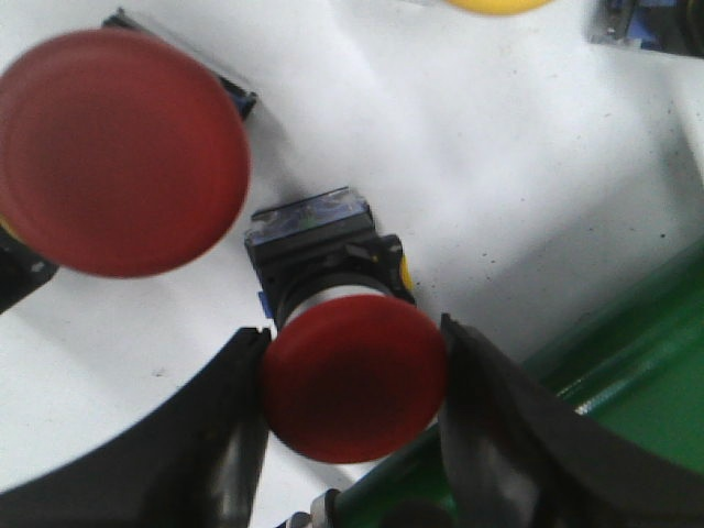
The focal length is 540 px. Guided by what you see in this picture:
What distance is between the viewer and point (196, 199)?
8.4 cm

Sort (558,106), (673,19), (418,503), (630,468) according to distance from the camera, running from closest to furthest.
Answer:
1. (630,468)
2. (418,503)
3. (673,19)
4. (558,106)

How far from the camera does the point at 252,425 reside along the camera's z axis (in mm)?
102

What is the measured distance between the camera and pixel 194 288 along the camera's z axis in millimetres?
173

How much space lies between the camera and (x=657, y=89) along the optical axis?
18.0cm

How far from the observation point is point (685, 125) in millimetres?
187

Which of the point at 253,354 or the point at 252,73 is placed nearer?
the point at 253,354

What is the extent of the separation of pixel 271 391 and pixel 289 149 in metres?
0.081

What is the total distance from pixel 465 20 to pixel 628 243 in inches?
4.11

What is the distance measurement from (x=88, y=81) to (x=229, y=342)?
0.058 meters

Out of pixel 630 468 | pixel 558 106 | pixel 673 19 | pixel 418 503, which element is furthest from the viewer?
pixel 558 106

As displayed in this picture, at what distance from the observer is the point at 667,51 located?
0.148 meters

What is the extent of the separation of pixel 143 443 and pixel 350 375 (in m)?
0.042

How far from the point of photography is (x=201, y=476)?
0.243 feet

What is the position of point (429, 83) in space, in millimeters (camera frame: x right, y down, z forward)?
(23, -47, 163)

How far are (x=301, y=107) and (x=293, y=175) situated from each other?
0.068 feet

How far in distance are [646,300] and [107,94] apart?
126 mm

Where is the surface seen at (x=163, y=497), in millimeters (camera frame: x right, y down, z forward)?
(-22, 30, 62)

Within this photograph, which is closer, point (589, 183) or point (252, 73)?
point (252, 73)

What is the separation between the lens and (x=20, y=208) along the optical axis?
8.0 centimetres

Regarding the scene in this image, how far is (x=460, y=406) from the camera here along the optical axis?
10.8cm

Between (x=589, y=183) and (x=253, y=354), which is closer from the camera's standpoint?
(x=253, y=354)

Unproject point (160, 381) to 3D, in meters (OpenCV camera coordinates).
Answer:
(-0.065, 0.048, 0.183)
